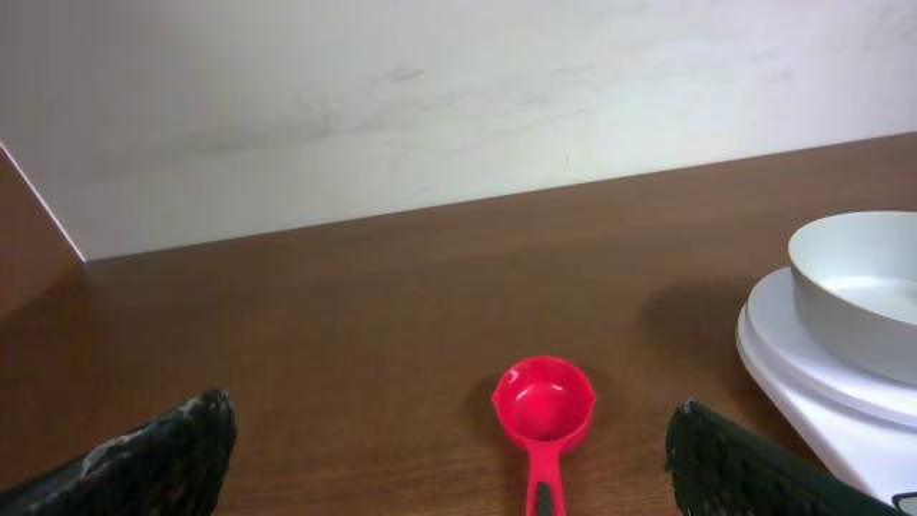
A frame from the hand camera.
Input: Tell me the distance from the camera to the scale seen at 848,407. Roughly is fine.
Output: around 242 mm
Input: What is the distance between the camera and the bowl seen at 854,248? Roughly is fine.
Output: around 298 mm
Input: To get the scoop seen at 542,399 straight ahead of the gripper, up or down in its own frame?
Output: down
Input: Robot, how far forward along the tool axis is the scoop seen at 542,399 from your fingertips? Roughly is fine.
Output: around 162 mm
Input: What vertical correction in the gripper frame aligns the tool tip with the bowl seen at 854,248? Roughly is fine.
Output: down 53 mm
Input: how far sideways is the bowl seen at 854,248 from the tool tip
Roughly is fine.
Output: right 257 mm
